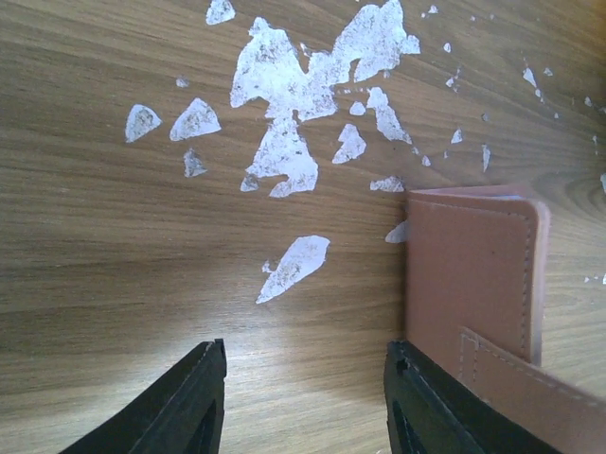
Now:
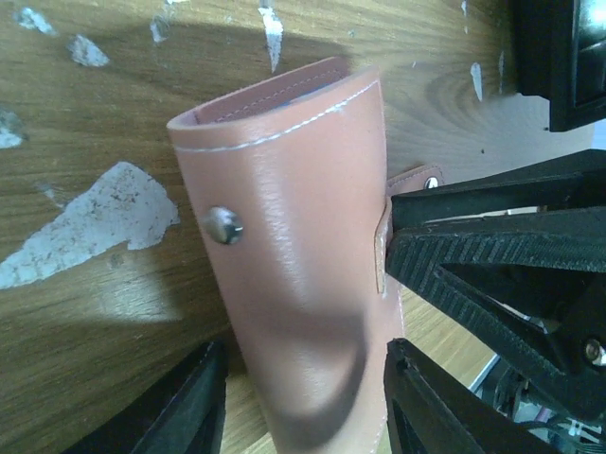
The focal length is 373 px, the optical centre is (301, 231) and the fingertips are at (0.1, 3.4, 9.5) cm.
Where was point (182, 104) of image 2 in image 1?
[448, 183]
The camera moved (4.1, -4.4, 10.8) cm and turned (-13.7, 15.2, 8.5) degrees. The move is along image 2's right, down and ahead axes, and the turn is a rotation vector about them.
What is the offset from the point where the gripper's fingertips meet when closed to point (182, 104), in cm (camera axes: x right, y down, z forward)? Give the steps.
In image 1: (448, 183)
Lens distortion: small
With the camera's turn undone = (448, 183) rotated by (13.7, -15.2, -8.5) degrees = (333, 79)
Shift in x = 333 - 182 = 151 px
Pixels from centre = 333 - 301 = 32 px
Depth = (focal length * move right - pixels from centre * move ahead) / shift = (373 * 4.1 - 32 * 10.8) / 151 = (1529.3 - 345.6) / 151 = 1183.7 / 151 = 7.8 cm
Right of the camera = (x - centre x) * depth / focal length = (182 - 301) * 7.8 / 373 = -2.5 cm
Down from the camera = (y - centre y) * depth / focal length = (104 - 231) * 7.8 / 373 = -2.7 cm
Offset = (right, down, depth) - fingertips = (-2.5, -2.7, 7.8) - (0.1, 3.4, 9.5) = (-2.6, -6.1, -1.7) cm
Between the fingers? no
